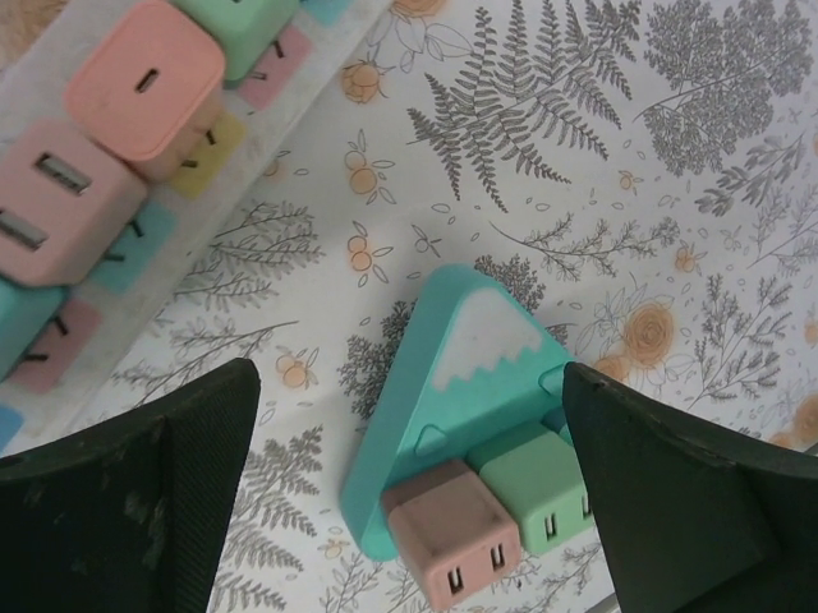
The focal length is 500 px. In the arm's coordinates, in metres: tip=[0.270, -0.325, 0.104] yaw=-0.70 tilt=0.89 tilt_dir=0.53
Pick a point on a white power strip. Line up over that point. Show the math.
White power strip: pixel (191, 217)
Where the gripper would land: (335, 339)
Error right in the image ≈ -0.060 m
Error up in the image ≈ 0.050 m
Image right, in the arm's axes = (cos(yaw), sin(yaw)) = (cos(-0.70), sin(-0.70)) = (0.765, -0.644)
Image up, in the arm's axes = (-sin(yaw), cos(yaw)) = (0.644, 0.765)
Move = error right × image right + error up × image up = -0.060 × (0.765, -0.644) + 0.050 × (0.644, 0.765) = (-0.014, 0.077) m
New position = tip + move = (0.270, -0.325) + (-0.014, 0.077) = (0.256, -0.248) m
Length of the move = √((-0.014)² + 0.077²) = 0.078 m
Lined up before moving (within 0.02 m)? 0.078 ≥ 0.02, so no
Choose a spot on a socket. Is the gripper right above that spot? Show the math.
Socket: pixel (474, 370)
Where the gripper would land: (335, 339)
Error right in the image ≈ 0.049 m
Error up in the image ≈ -0.011 m
Image right, in the arm's axes = (cos(yaw), sin(yaw)) = (cos(-0.70), sin(-0.70)) = (0.765, -0.644)
Image up, in the arm's axes = (-sin(yaw), cos(yaw)) = (0.644, 0.765)
Move = error right × image right + error up × image up = 0.049 × (0.765, -0.644) + (-0.011) × (0.644, 0.765) = (0.030, -0.040) m
New position = tip + move = (0.270, -0.325) + (0.030, -0.040) = (0.300, -0.365) m
Length of the move = √(0.030² + (-0.040)²) = 0.050 m
Lined up (within 0.02 m)? 0.050 ≥ 0.02, so no
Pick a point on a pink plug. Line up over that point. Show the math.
Pink plug: pixel (450, 543)
Where the gripper would land: (335, 339)
Error right in the image ≈ 0.023 m
Error up in the image ≈ -0.067 m
Image right, in the arm's axes = (cos(yaw), sin(yaw)) = (cos(-0.70), sin(-0.70)) = (0.765, -0.644)
Image up, in the arm's axes = (-sin(yaw), cos(yaw)) = (0.644, 0.765)
Move = error right × image right + error up × image up = 0.023 × (0.765, -0.644) + (-0.067) × (0.644, 0.765) = (-0.026, -0.066) m
New position = tip + move = (0.270, -0.325) + (-0.026, -0.066) = (0.244, -0.391) m
Length of the move = √((-0.026)² + (-0.066)²) = 0.071 m
Lined up before moving (within 0.02 m)? 0.071 ≥ 0.02, so no
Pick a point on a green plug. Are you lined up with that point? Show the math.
Green plug: pixel (538, 491)
Where the gripper would land: (335, 339)
Error right in the image ≈ 0.063 m
Error up in the image ≈ -0.054 m
Image right, in the arm's axes = (cos(yaw), sin(yaw)) = (cos(-0.70), sin(-0.70)) = (0.765, -0.644)
Image up, in the arm's axes = (-sin(yaw), cos(yaw)) = (0.644, 0.765)
Move = error right × image right + error up × image up = 0.063 × (0.765, -0.644) + (-0.054) × (0.644, 0.765) = (0.013, -0.082) m
New position = tip + move = (0.270, -0.325) + (0.013, -0.082) = (0.283, -0.407) m
Length of the move = √(0.013² + (-0.082)²) = 0.083 m
Lined up (within 0.02 m)? 0.083 ≥ 0.02, so no
